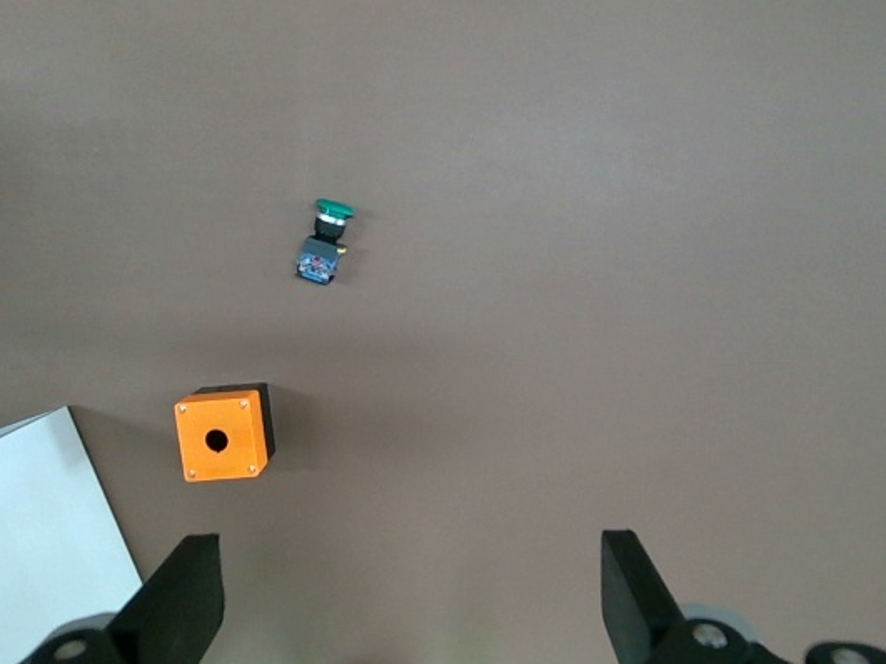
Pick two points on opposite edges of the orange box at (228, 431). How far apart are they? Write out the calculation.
True span ~ 8.4 cm
Edge pixels: (179, 438), (270, 427)
Apparent span = sqrt((270 - 179)**2 + (438 - 427)**2) = 92 px
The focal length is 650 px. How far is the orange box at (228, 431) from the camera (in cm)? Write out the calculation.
Distance from the camera = focal length * true span / apparent span = 650 * 8.4 / 92 = 59.3 cm
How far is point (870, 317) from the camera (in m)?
0.660
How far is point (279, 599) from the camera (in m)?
0.699
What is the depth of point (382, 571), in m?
0.695
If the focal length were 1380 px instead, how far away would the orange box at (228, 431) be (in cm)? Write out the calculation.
Distance from the camera = focal length * true span / apparent span = 1380 * 8.4 / 92 = 126.0 cm
